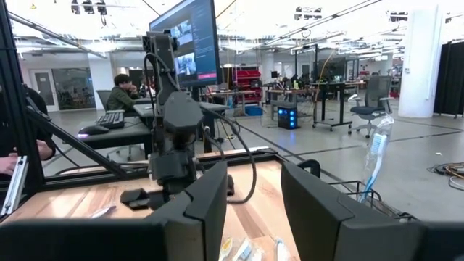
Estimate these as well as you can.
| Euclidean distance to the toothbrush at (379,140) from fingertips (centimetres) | 31 |
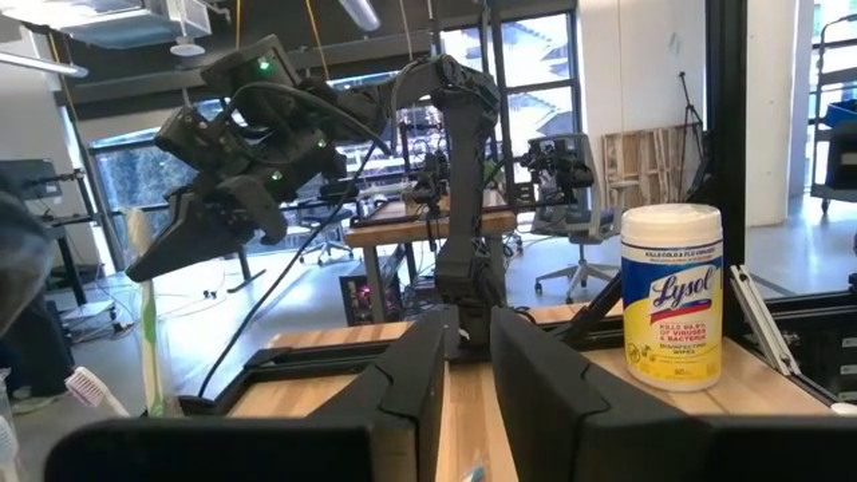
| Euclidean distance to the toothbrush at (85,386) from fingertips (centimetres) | 38 |
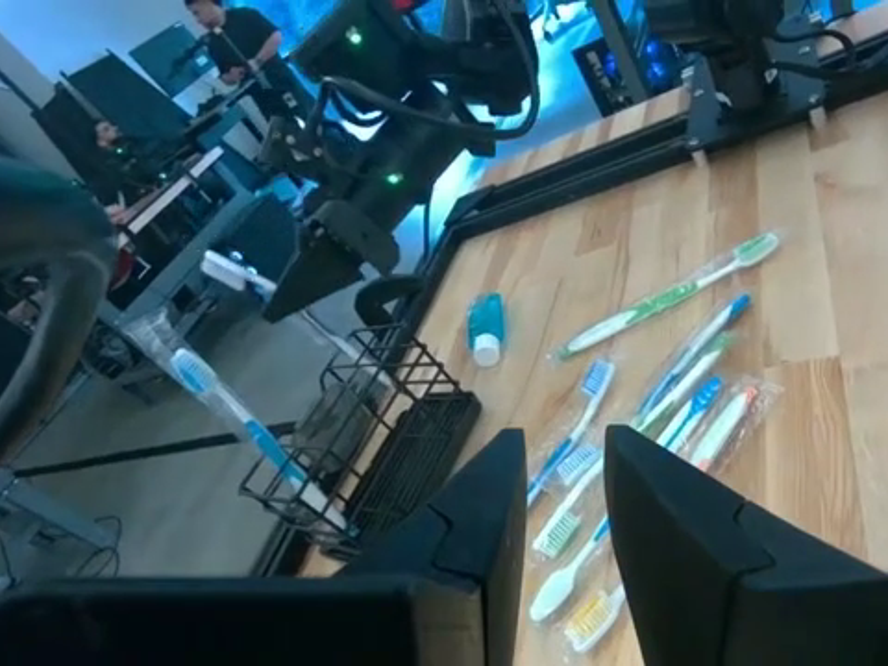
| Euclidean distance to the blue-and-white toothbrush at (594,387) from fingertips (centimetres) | 32 |
